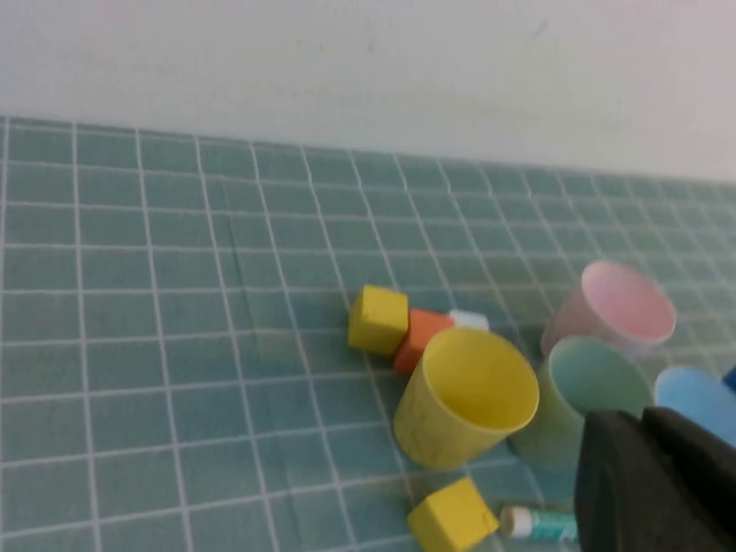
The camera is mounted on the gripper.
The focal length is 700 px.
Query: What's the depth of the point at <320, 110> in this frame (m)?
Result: 0.62
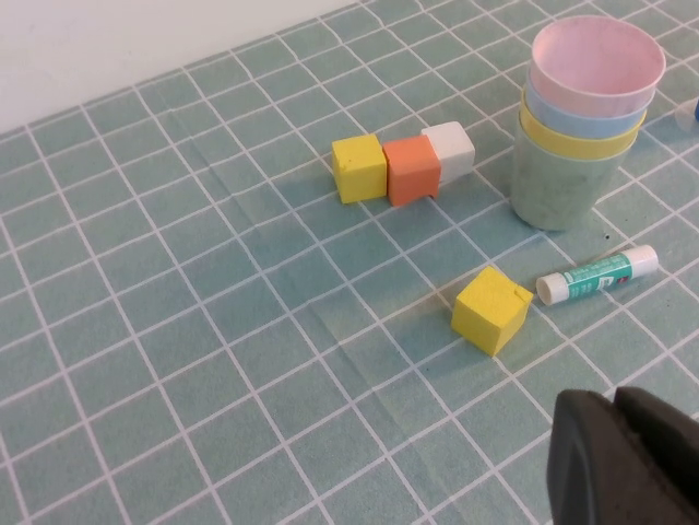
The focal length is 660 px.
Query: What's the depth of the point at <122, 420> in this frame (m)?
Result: 0.41
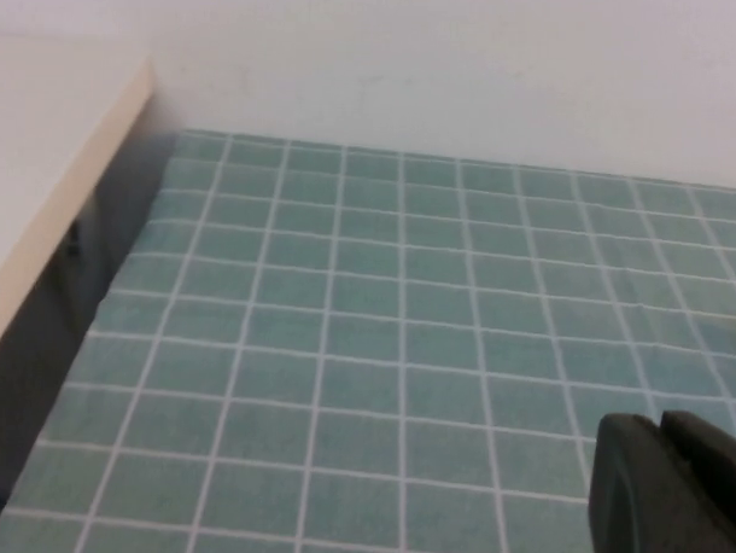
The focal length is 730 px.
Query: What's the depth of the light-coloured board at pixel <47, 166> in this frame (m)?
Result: 0.45
